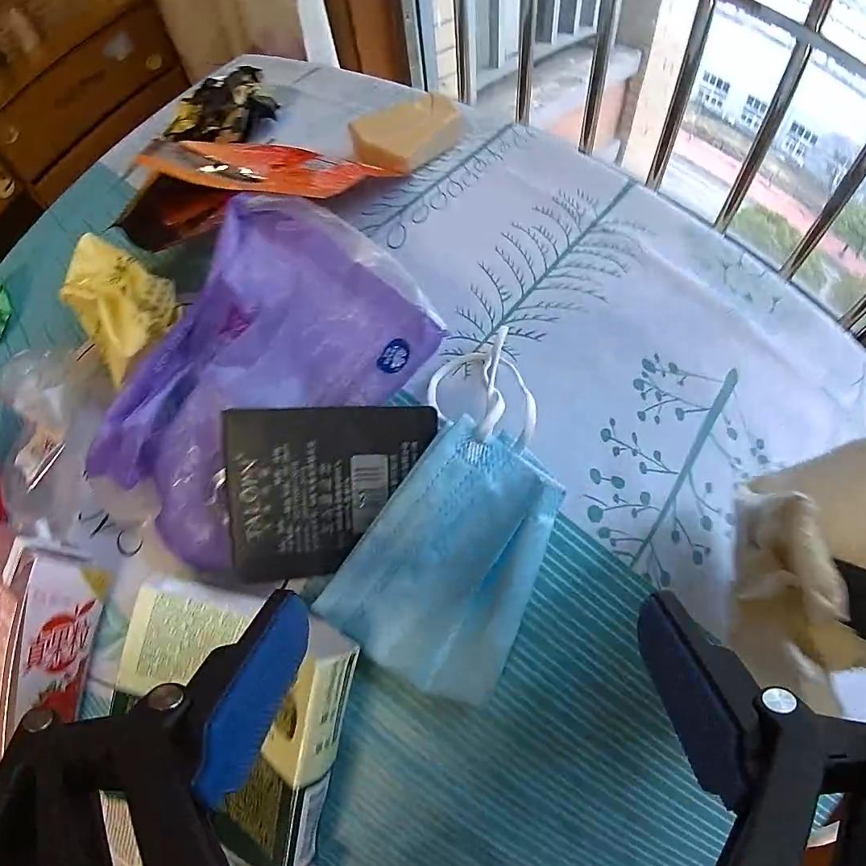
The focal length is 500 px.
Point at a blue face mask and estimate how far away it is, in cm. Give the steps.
Location: (453, 552)
Opposite edges: (399, 485), (541, 559)
Apparent size = sqrt((541 - 399)^2 + (559 - 485)^2) = 160 px
Physical size ≈ 5.0 cm
Distance from the camera = focal length * physical size / apparent size = 500 * 5.0 / 160 = 15.6 cm
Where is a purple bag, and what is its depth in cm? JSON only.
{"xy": [276, 350], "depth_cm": 16.2}
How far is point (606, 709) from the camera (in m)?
0.17
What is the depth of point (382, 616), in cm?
15.8
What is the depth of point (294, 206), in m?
0.15
